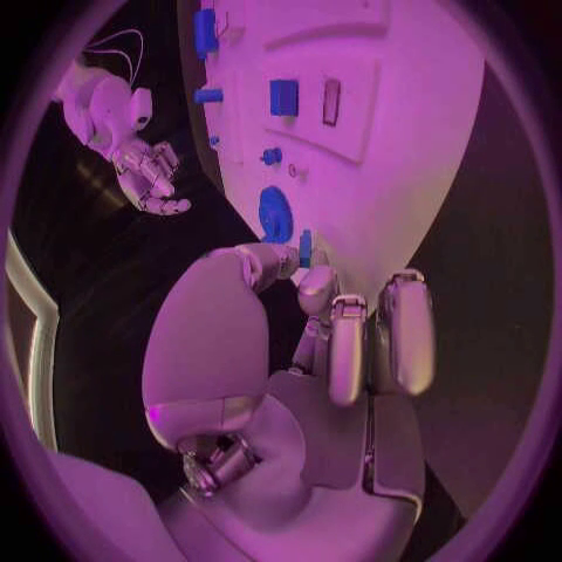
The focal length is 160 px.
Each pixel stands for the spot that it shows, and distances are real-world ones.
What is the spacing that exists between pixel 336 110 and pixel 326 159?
39mm

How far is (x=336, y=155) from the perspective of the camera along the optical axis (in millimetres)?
112

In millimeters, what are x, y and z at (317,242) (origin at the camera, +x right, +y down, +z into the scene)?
(40, -38, 190)

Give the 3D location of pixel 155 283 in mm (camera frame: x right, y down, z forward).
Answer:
(-661, 10, 644)

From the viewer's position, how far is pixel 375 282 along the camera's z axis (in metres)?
0.140

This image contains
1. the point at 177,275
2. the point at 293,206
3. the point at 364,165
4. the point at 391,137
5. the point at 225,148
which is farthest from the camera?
the point at 177,275

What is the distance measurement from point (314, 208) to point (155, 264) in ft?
3.026

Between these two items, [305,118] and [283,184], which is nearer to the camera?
[305,118]

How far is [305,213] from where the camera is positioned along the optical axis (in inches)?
7.28

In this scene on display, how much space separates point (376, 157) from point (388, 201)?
0.089ft

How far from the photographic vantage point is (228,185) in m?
0.351

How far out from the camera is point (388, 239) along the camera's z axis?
4.35 inches

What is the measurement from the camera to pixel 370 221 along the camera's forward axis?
0.118m

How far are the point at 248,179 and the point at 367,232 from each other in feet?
0.737

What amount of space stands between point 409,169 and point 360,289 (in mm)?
111

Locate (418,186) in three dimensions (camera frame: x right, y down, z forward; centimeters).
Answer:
(8.5, -4.8, 7.2)

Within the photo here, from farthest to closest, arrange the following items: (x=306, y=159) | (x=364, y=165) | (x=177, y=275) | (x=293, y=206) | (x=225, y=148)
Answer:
(x=177, y=275), (x=225, y=148), (x=293, y=206), (x=306, y=159), (x=364, y=165)

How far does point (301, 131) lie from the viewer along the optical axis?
0.122 m

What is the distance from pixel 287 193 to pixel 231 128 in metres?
0.161

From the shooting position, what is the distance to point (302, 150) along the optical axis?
5.45 inches

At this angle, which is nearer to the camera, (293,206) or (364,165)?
(364,165)

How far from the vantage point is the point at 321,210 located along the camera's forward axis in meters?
0.160

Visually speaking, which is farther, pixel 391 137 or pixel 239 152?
pixel 239 152
